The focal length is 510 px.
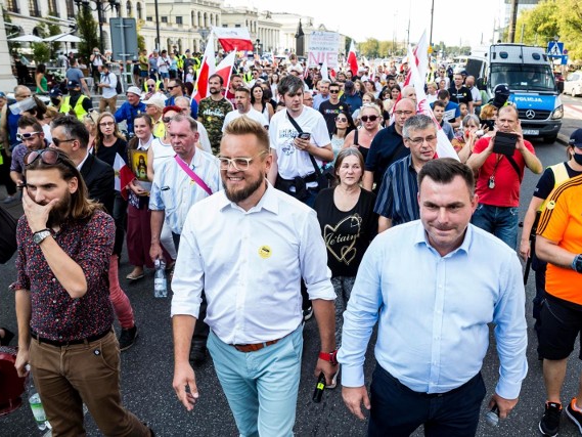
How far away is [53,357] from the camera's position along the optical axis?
2630mm

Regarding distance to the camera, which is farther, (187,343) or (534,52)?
(534,52)

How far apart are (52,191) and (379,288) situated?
169 cm

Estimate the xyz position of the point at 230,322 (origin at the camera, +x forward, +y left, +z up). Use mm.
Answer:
(2457, 291, -504)

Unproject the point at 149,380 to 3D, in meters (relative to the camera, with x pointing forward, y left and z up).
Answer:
(4.08, 1.13, -1.29)

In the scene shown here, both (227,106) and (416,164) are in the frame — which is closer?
(416,164)

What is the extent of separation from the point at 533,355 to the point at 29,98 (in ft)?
22.8

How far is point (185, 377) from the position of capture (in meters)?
2.30

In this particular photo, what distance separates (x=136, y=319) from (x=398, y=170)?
9.71 ft

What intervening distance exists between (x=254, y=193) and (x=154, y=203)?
251cm

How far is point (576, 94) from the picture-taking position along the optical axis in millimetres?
34955

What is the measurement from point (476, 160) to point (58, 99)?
980 cm

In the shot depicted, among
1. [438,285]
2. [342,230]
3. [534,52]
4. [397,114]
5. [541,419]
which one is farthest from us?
[534,52]

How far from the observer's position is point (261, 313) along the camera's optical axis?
2.43 m

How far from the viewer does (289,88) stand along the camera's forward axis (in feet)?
18.8

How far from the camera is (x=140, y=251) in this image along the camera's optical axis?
19.4 feet

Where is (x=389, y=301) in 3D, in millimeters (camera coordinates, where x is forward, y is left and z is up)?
(2253, -436, -367)

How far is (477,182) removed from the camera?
480cm

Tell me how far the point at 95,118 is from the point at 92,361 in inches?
191

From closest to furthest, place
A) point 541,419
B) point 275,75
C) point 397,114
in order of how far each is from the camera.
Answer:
1. point 541,419
2. point 397,114
3. point 275,75

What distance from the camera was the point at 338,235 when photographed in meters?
4.18

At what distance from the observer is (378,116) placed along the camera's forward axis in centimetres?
616

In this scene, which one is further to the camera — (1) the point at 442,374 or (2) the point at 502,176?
(2) the point at 502,176
